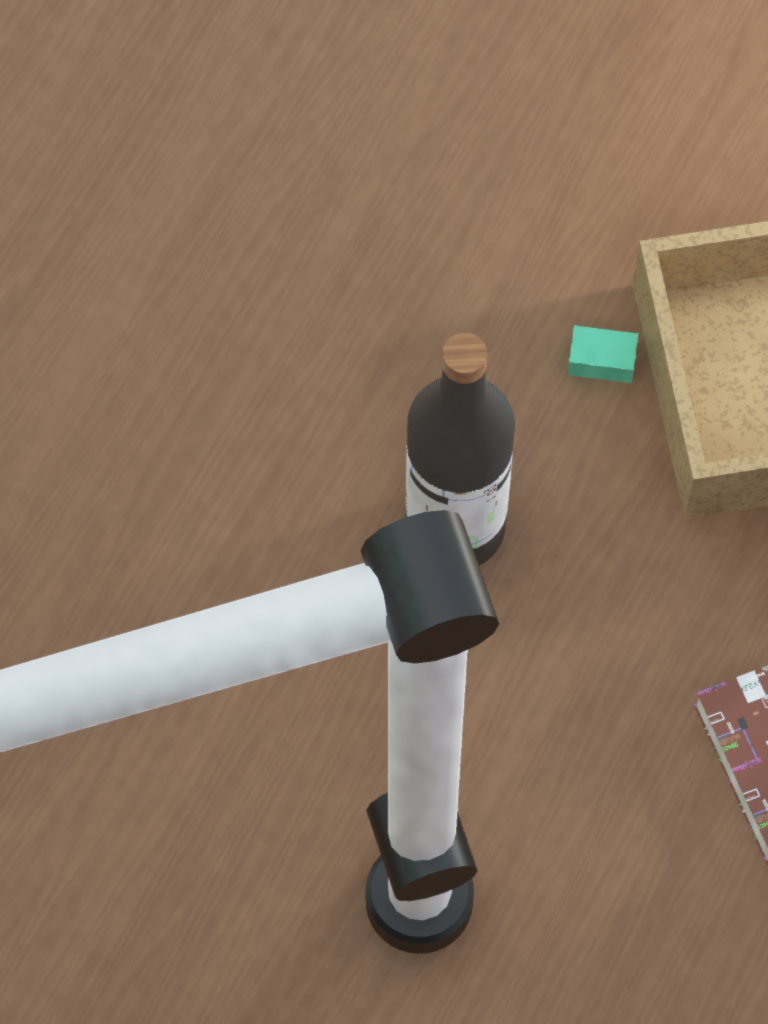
**Question:** How far from the camera would you say the block near 603,354 is? Use feet. Use a full sentence.
**Answer:** From the viewpoint of this photo, the block near 603,354 is 8.2 ft away.

**Question:** Please report the distance between the lens and the bottle near 462,446. Use feet. Use a full sentence.
**Answer:** The camera sees the bottle near 462,446 at a depth of 7.5 ft.

**Question:** The surface at 718,538 is how far from the camera? Use feet. Use a full sentence.
**Answer:** Looking through the camera, the surface at 718,538 is about 8.1 ft away.

